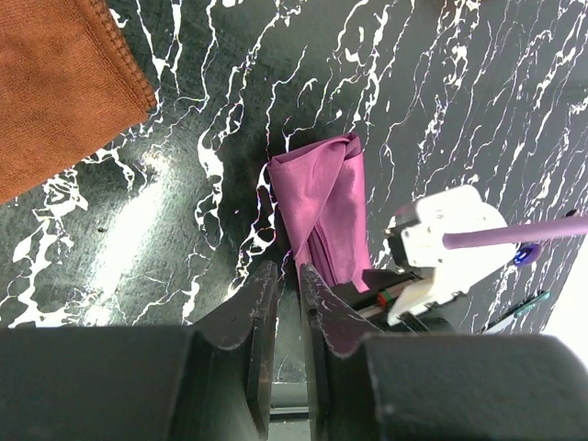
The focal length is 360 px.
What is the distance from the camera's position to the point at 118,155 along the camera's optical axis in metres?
0.225

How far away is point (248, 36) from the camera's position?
250mm

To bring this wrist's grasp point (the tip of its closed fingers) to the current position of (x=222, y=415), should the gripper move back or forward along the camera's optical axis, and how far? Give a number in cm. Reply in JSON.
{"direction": "back", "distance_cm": 9.6}

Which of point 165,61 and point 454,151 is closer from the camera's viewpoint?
point 165,61

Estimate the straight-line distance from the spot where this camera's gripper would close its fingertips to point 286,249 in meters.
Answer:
0.167

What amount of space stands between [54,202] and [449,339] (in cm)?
24.1

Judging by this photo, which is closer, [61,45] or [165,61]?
[61,45]

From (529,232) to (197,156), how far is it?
0.667 feet

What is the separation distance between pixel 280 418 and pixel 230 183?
256 mm

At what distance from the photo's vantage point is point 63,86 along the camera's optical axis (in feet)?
0.595

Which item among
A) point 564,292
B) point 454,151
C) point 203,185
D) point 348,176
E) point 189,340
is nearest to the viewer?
point 189,340

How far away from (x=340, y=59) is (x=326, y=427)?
11.34 inches

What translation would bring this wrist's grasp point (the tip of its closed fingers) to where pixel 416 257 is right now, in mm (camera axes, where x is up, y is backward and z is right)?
(3, -24, 60)

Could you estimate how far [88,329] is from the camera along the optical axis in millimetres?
34

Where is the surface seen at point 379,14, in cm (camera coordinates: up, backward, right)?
(18.1, -30.5, 7.3)

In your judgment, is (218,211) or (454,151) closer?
(218,211)

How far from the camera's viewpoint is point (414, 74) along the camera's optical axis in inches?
13.61

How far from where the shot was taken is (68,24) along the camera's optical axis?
0.175 m

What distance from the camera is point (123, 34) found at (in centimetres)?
21.0

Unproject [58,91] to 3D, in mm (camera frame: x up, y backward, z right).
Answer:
(68, -181, -121)

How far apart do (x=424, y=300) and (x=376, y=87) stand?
0.697 ft

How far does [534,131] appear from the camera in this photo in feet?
1.638

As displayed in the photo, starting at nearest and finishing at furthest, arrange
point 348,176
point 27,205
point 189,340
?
point 189,340
point 27,205
point 348,176

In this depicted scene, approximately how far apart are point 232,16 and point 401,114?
0.186 m

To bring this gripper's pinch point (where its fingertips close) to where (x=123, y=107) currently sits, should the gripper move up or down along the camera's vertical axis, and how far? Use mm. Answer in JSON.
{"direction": "up", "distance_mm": 83}

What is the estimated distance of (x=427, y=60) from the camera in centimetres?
35.1

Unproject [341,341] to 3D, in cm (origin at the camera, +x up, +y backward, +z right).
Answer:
(-2.3, -7.0, 0.9)
